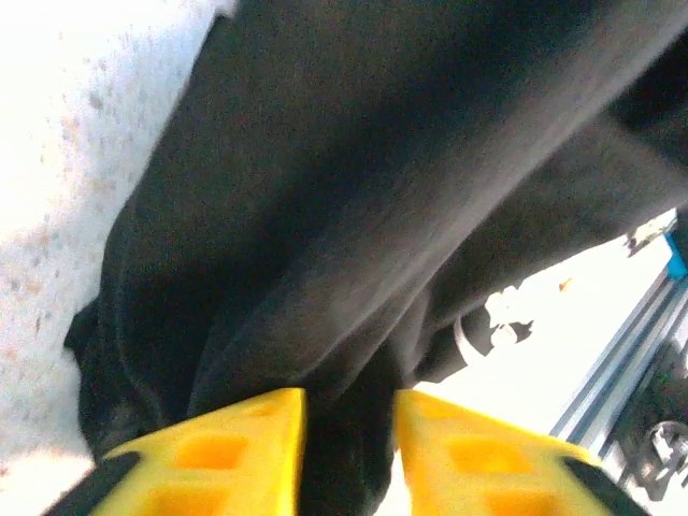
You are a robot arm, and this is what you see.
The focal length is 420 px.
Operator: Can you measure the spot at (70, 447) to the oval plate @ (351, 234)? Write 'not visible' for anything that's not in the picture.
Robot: not visible
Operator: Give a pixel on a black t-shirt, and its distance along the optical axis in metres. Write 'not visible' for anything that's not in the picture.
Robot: (355, 214), 0.078m
